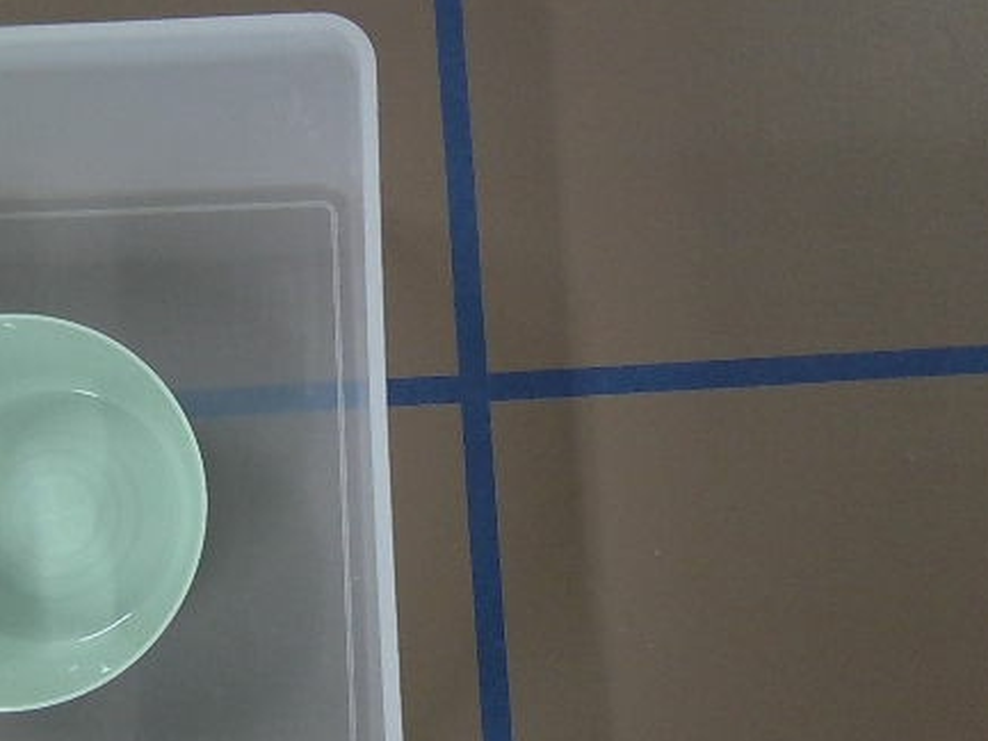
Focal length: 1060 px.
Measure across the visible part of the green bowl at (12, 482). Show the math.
Physical span ≈ 12.2 cm
Opposite edges: (9, 315), (9, 710)
Apparent span = 710 - 315 = 395 px
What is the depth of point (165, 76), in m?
0.30
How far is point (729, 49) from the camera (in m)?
0.38
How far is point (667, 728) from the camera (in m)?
0.36
